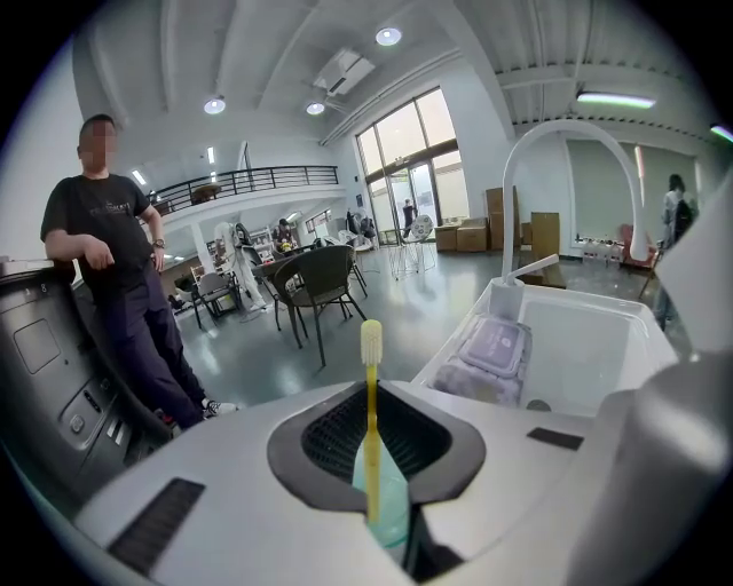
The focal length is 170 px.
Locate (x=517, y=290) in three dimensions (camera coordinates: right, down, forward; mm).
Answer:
(238, -7, 228)

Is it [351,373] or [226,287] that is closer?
[351,373]

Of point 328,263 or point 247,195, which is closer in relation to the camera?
point 328,263

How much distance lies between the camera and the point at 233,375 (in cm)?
109.5

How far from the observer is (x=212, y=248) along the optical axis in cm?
380.4

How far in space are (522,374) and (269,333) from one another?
1943mm

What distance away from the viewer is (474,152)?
2.830 meters

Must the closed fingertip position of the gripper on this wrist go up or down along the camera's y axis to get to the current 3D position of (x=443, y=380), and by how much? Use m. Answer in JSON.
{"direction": "down", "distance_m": 0.047}

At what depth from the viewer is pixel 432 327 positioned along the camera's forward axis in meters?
1.217

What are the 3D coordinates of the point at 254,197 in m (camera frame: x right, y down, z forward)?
(-3.329, -2.850, 4.170)

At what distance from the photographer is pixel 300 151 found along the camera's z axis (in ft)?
15.836

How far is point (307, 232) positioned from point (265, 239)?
2483 millimetres

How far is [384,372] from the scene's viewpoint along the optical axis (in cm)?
92.9

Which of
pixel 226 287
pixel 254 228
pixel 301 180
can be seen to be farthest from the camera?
pixel 254 228

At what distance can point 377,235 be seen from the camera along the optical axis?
6.286 metres

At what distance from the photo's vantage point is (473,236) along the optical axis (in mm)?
3023

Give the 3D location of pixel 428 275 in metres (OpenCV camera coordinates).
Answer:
(0.837, -0.263, 2.318)

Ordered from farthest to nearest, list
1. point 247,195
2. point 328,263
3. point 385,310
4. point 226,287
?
point 247,195
point 226,287
point 385,310
point 328,263

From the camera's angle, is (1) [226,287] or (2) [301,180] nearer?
(1) [226,287]

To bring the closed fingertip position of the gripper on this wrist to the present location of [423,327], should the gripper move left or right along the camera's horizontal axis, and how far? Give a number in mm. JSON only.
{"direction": "right", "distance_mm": 398}

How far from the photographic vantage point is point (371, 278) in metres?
2.714

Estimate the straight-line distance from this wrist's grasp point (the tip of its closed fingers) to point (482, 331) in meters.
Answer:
0.182

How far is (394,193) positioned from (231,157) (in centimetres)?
607.5

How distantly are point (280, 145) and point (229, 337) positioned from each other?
6171 mm

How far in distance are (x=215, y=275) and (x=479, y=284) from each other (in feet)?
11.726

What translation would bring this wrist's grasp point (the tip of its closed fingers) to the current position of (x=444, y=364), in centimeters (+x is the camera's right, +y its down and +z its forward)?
(8.2, 3.0, 7.7)

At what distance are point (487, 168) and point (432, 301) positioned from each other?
3.633 m
